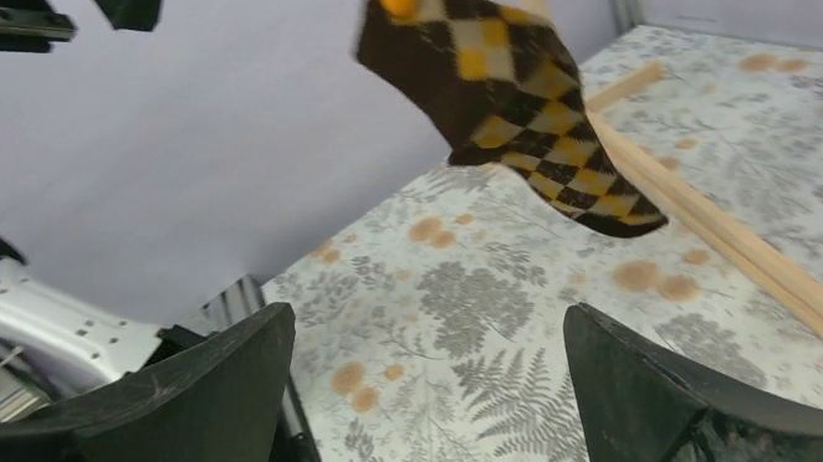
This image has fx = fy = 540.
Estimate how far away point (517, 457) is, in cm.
42.0
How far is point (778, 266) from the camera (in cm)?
39.6
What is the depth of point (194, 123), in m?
0.679
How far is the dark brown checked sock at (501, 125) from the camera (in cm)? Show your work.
True span ~ 7.1 cm
Opposite edges: (457, 165), (574, 61)
Span in pixels = sqrt((574 - 457)**2 + (165 - 61)**2) = 157 px
Distance = focal length * true span / span in pixels = 540 * 7.1 / 157 = 24.4 cm
